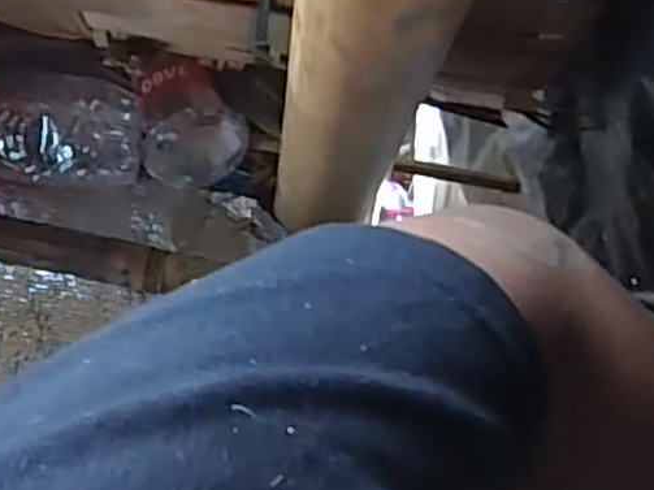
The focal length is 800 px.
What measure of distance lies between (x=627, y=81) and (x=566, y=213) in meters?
0.21

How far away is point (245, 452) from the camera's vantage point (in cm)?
15.2

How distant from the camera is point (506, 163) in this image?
2.882ft

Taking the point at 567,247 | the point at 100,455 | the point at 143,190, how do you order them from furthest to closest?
the point at 143,190, the point at 567,247, the point at 100,455

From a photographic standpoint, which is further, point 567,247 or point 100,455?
point 567,247

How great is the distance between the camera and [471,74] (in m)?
0.64

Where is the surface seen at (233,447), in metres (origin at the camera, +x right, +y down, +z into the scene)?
(-0.018, 0.040, 0.151)

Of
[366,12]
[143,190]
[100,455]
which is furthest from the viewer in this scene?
[143,190]

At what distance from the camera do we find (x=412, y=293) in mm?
220

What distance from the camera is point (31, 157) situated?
659 millimetres

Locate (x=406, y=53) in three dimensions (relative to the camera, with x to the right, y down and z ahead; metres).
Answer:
(0.036, -0.085, 0.390)

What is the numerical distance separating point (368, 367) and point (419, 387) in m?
0.01

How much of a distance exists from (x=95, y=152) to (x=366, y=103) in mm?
320

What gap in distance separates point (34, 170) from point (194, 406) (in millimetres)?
562

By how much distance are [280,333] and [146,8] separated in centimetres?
41.3

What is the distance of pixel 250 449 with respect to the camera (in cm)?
15.3

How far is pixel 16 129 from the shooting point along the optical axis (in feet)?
2.13

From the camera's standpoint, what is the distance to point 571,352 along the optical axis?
258 millimetres

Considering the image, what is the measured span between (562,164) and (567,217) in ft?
0.16

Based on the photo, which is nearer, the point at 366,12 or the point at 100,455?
the point at 100,455

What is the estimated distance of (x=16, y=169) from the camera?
66.6 cm

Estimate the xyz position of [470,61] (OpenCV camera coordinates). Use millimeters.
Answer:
(105, -131, 629)
